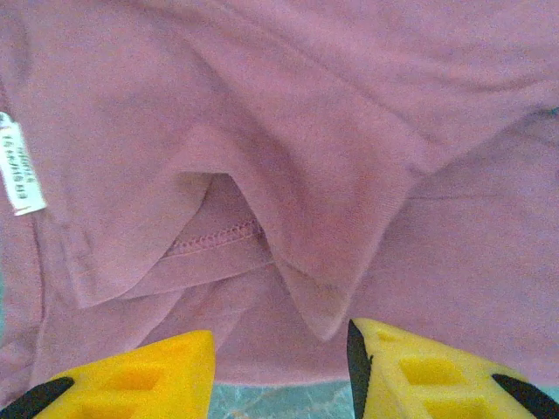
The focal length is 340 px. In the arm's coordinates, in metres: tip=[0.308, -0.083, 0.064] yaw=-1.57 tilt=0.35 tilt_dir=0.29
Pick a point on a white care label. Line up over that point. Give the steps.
White care label: pixel (19, 166)
Where the gripper would land: (292, 284)
Error right in the image ≈ -0.127 m
Error up in the image ≈ 0.050 m
Image right, in the arm's axes = (cos(yaw), sin(yaw)) = (cos(-1.57), sin(-1.57)) = (0.001, -1.000)
Image up, in the arm's axes = (-sin(yaw), cos(yaw)) = (1.000, 0.001)
Move = error right × image right + error up × image up = -0.127 × (0.001, -1.000) + 0.050 × (1.000, 0.001) = (0.050, 0.127) m
Target = tip + move = (0.308, -0.083) + (0.050, 0.127) = (0.358, 0.044) m
Length of the move = √(0.050² + 0.127²) = 0.136 m
Already lined up (within 0.02 m)? 0.136 ≥ 0.02, so no
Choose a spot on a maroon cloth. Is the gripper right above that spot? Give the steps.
Maroon cloth: pixel (332, 131)
Where the gripper would land: (292, 284)
Error right in the image ≈ 0.016 m
Error up in the image ≈ 0.060 m
Image right, in the arm's axes = (cos(yaw), sin(yaw)) = (cos(-1.57), sin(-1.57)) = (0.001, -1.000)
Image up, in the arm's axes = (-sin(yaw), cos(yaw)) = (1.000, 0.001)
Move = error right × image right + error up × image up = 0.016 × (0.001, -1.000) + 0.060 × (1.000, 0.001) = (0.060, -0.016) m
Target = tip + move = (0.308, -0.083) + (0.060, -0.016) = (0.368, -0.099) m
Length of the move = √(0.060² + (-0.016)²) = 0.062 m
Lined up (within 0.02 m)? 0.062 ≥ 0.02, so no
